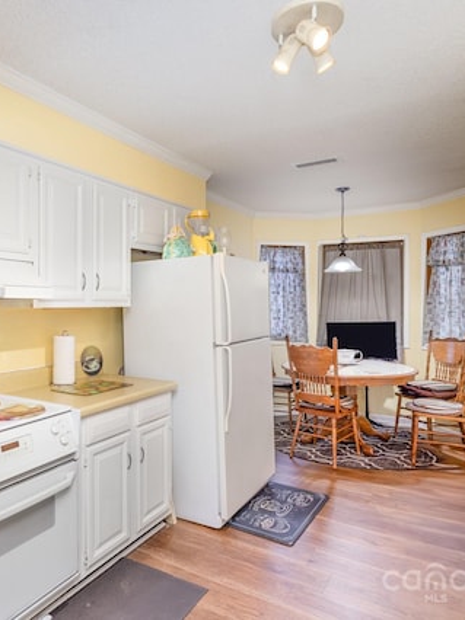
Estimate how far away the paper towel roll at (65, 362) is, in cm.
270.7
